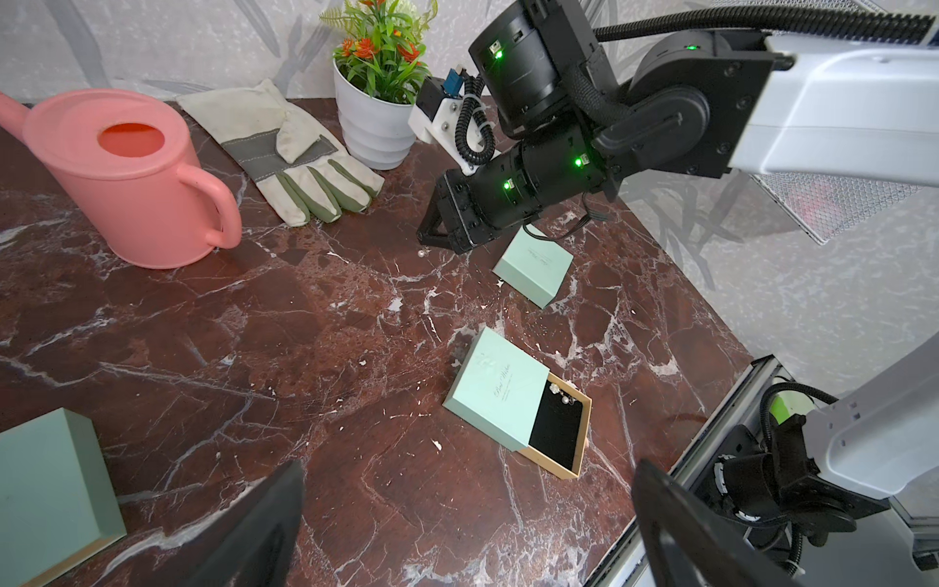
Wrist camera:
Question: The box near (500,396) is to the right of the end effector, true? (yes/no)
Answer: Yes.

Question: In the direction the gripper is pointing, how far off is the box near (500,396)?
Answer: About 0.207 m.

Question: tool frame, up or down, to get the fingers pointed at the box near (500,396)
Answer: Down.

